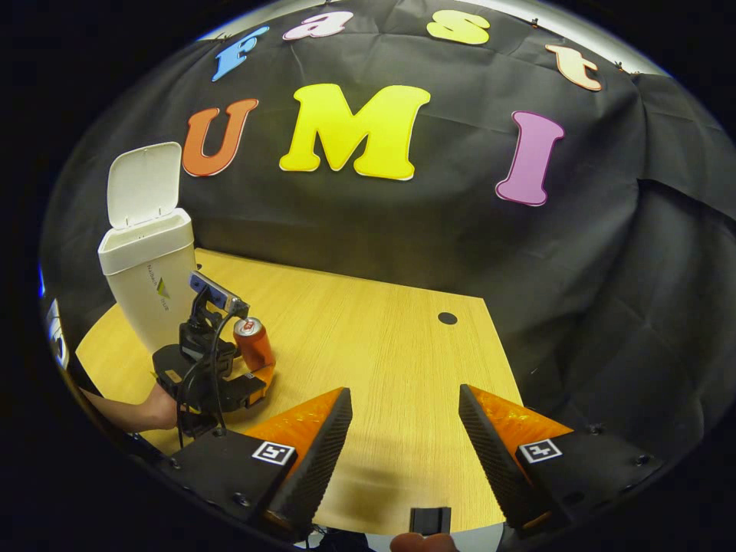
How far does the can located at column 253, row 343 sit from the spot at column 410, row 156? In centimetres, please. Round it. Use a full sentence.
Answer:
The direct distance between the spot at column 410, row 156 and the can located at column 253, row 343 works out to 52cm.
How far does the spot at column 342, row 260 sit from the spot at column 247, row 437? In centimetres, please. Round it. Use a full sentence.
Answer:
The direct distance between the spot at column 247, row 437 and the spot at column 342, row 260 works out to 63cm.
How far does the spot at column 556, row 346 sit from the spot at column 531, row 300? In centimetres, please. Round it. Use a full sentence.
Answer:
The direct distance between the spot at column 531, row 300 and the spot at column 556, row 346 works out to 26cm.
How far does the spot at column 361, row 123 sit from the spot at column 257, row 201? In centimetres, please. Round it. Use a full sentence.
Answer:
The direct distance between the spot at column 257, row 201 and the spot at column 361, row 123 works out to 37cm.
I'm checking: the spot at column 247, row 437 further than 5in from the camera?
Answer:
no
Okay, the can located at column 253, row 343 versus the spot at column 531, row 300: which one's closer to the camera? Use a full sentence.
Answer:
In the comparison between the can located at column 253, row 343 and the spot at column 531, row 300, the closer to the camera is the can located at column 253, row 343.
